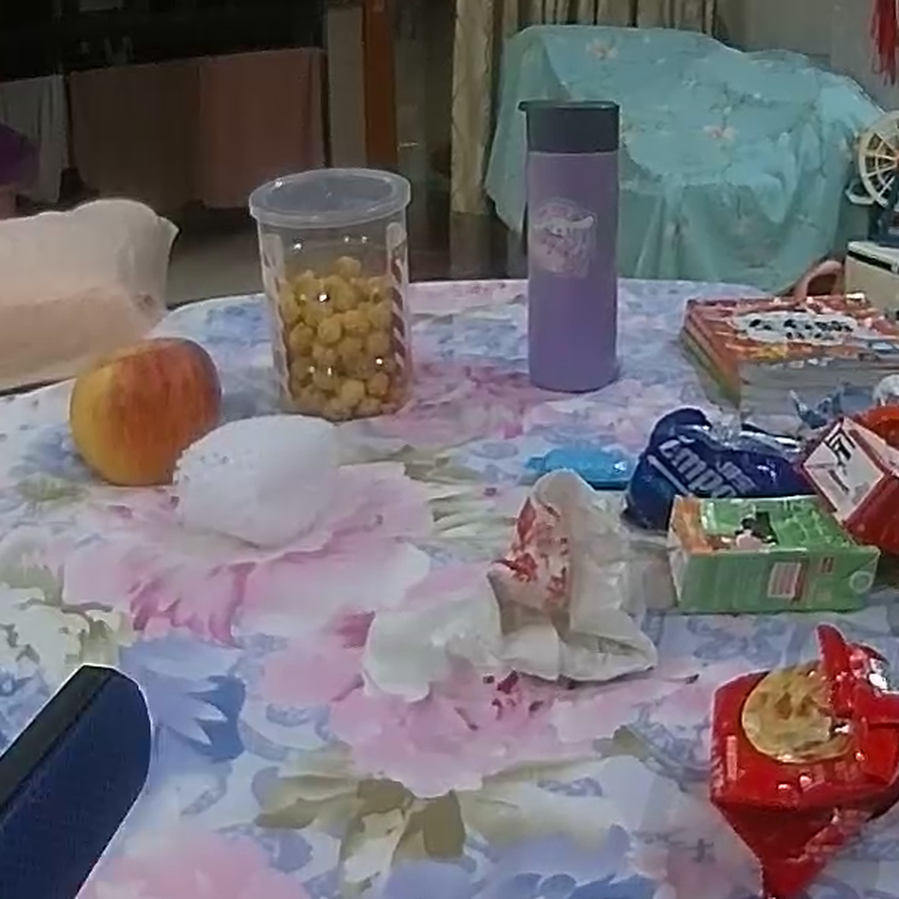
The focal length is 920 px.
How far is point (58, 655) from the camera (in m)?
0.344
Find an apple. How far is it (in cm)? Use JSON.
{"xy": [146, 410], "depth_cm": 47.3}
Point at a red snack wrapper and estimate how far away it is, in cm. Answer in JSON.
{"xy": [810, 753], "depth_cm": 25.2}
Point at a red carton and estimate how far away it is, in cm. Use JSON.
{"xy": [889, 489], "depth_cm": 35.1}
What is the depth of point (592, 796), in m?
0.280
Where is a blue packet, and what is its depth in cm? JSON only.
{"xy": [710, 459], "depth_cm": 42.2}
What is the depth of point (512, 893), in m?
0.243
